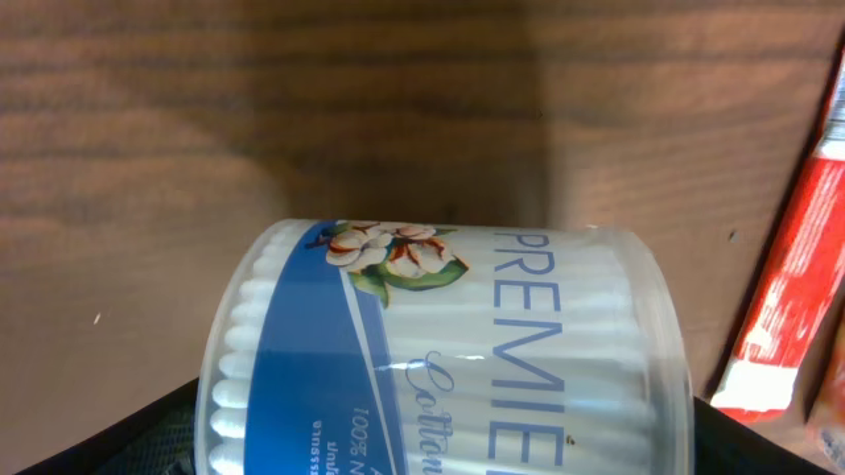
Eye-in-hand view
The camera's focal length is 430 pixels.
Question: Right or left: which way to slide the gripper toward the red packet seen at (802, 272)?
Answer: Right, no doubt.

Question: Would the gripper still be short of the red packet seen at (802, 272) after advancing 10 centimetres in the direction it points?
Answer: nope

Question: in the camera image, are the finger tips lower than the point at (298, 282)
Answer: Yep.

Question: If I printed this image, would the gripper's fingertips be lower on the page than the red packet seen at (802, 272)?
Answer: Yep.

